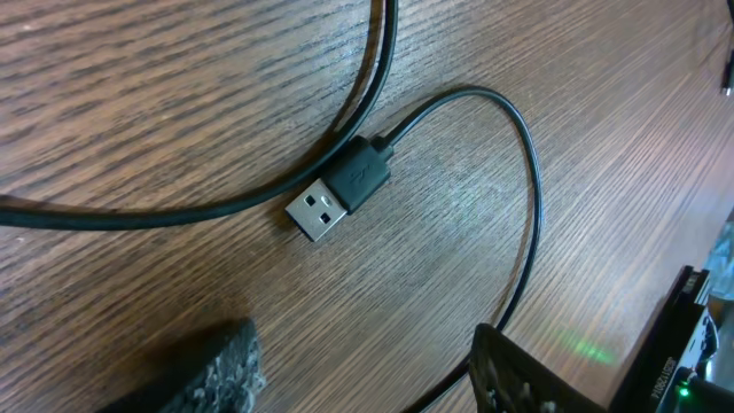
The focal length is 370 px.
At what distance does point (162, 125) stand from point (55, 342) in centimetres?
4.8

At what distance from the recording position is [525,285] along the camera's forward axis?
0.18 m

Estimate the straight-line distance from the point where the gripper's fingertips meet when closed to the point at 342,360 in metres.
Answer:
0.03

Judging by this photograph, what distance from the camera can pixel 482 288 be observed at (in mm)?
163

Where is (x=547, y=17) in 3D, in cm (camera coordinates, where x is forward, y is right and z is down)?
(15.6, 7.6, -8.0)

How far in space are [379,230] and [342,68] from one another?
0.164 ft

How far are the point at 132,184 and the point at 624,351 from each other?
15.13 inches

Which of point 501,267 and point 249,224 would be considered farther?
point 501,267

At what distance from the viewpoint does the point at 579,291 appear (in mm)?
231

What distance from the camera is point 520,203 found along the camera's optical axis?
0.17m

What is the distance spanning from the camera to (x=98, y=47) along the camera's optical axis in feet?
0.23

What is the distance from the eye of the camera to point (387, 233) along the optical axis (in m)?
0.12

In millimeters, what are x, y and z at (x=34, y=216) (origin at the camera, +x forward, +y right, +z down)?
(67, -61, 2)

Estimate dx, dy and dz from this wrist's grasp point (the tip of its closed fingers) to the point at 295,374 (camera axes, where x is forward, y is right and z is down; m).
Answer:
(0.015, -0.021, 0.016)

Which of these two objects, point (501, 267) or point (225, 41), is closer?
point (225, 41)

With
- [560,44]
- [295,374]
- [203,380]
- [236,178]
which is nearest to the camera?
[203,380]

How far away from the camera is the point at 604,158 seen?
0.714 feet

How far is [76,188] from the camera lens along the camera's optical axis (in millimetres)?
71

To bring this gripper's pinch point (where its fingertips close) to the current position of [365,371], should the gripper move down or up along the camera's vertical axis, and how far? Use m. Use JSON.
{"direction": "down", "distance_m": 0.023}

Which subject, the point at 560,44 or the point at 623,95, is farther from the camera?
the point at 623,95

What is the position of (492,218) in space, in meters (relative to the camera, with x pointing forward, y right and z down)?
(0.158, 0.053, 0.005)

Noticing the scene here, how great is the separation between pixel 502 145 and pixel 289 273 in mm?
101

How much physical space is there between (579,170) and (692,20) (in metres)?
0.18

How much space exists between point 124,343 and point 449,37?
12.6cm

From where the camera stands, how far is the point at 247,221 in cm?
9.3

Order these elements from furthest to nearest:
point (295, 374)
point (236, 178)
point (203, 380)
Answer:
point (295, 374), point (236, 178), point (203, 380)

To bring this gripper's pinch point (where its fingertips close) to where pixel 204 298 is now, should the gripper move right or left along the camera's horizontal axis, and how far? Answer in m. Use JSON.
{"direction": "left", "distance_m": 0.039}
